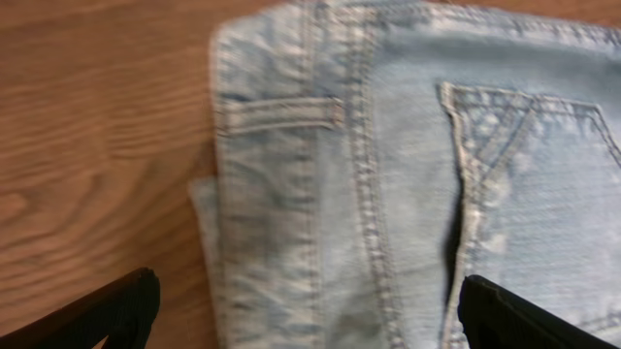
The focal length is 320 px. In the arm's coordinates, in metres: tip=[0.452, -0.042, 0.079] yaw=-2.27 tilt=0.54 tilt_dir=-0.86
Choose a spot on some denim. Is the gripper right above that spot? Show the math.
Denim: pixel (402, 134)
Going straight down, the gripper lands at: (296, 247)
Gap right in the image ≈ 0.060 m
Gap up in the image ≈ 0.064 m
Image right, in the arm's axes = (cos(yaw), sin(yaw)) = (cos(-2.27), sin(-2.27)) = (-0.644, -0.765)
Image up, in the arm's axes = (-sin(yaw), cos(yaw)) = (0.765, -0.644)
Move = gap right * image right + gap up * image up = 0.060 * (-0.644, -0.765) + 0.064 * (0.765, -0.644) = (0.010, -0.087) m
New position = tip + move = (0.452, -0.042) + (0.010, -0.087) = (0.462, -0.129) m
Distance to move = sqrt(0.010^2 + (-0.087)^2) = 0.088 m
Lined up (within 0.02 m)? 0.088 >= 0.02, so no
